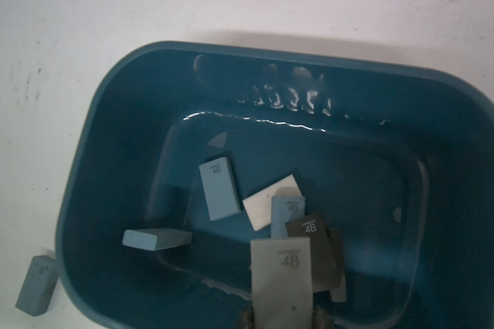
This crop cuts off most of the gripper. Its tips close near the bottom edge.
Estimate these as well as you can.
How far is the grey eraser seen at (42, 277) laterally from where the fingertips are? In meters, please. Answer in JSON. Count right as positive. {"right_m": -0.220}
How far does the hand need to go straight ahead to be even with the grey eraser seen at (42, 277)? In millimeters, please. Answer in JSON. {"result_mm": 88}
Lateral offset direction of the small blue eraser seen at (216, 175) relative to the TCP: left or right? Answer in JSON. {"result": "left"}
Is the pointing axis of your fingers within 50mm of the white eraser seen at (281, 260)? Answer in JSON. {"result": true}
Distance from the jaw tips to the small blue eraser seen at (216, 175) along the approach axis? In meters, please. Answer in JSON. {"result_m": 0.109}
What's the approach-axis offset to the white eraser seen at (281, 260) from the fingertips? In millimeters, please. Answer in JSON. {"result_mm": 7}
